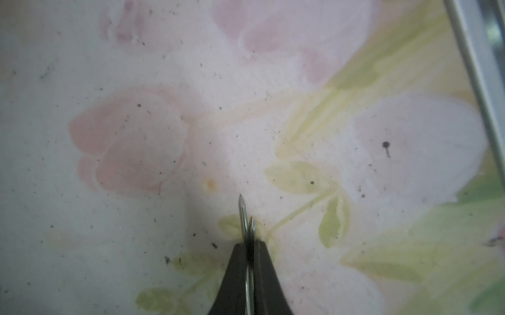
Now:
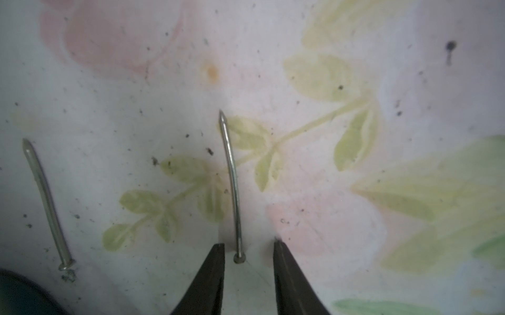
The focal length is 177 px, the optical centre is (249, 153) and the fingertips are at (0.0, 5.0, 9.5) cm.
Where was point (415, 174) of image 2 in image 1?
[392, 243]
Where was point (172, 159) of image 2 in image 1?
[183, 256]
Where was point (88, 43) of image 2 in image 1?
[114, 174]
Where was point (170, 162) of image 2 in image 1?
[181, 259]
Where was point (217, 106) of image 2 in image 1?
[216, 209]
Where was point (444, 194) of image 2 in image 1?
[423, 257]
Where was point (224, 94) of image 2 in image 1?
[222, 198]
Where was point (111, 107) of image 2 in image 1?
[130, 219]
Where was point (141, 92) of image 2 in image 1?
[155, 205]
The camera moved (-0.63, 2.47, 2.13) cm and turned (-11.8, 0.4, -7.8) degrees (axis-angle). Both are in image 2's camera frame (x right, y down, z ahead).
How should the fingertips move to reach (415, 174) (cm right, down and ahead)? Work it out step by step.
In image 1: (392, 243)
Lens distortion: small
Without the rotation = (392, 243) rotated by (11.8, -0.4, 7.8) degrees = (368, 217)
Disparity in x = 368 - 415 = -47 px
Pixels from centre = 368 - 249 = 119 px
Depth = (focal length * move right - pixels from centre * move ahead) / disparity = (177 * (-0.63) - 119 * 2.13) / (-47) = (-111.51 - 253.47) / (-47) = -364.98 / (-47) = 7.8 cm
Right of the camera = (x - centre x) * depth / focal length = (415 - 249) * 7.8 / 177 = 7.3 cm
Down from the camera = (y - centre y) * depth / focal length = (174 - 153) * 7.8 / 177 = 0.9 cm
From the fingertips = (right, down, depth) - fingertips = (7.3, 0.9, 7.8) - (0.0, 5.0, 9.5) = (7.3, -4.1, -1.7) cm
If I closed now, would that point be between the fingertips? no
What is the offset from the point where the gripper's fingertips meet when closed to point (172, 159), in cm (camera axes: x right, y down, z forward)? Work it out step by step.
In image 1: (183, 256)
Lens distortion: small, but non-square pixels can throw off triangulation
Depth ≈ 8.8 cm
Right of the camera = (x - centre x) * depth / focal length = (172 - 249) * 8.8 / 177 = -3.8 cm
Down from the camera = (y - centre y) * depth / focal length = (159 - 153) * 8.8 / 177 = 0.3 cm
From the fingertips = (right, down, depth) - fingertips = (-3.8, 0.3, 8.8) - (0.0, 5.0, 9.5) = (-3.8, -4.7, -0.7) cm
If I closed now, would that point be between the fingertips? no
